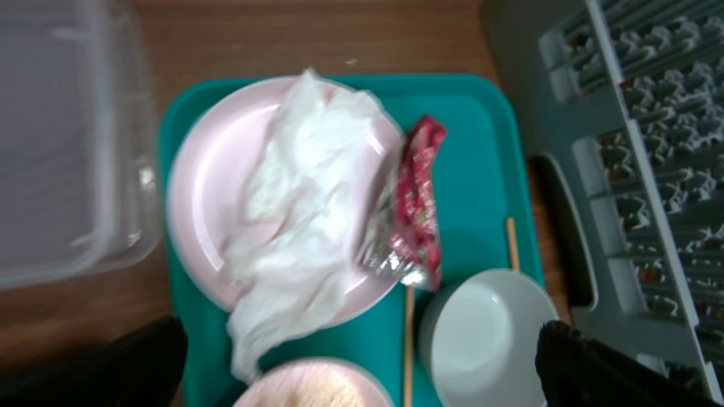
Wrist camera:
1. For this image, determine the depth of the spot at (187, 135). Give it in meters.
0.249
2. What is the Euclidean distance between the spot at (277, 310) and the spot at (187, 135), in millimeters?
138
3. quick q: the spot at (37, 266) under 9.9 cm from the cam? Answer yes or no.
No
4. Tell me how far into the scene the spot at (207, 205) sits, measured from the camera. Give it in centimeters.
26.2
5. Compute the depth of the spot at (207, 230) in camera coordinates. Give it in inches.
10.2
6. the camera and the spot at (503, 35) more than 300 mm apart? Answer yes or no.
Yes
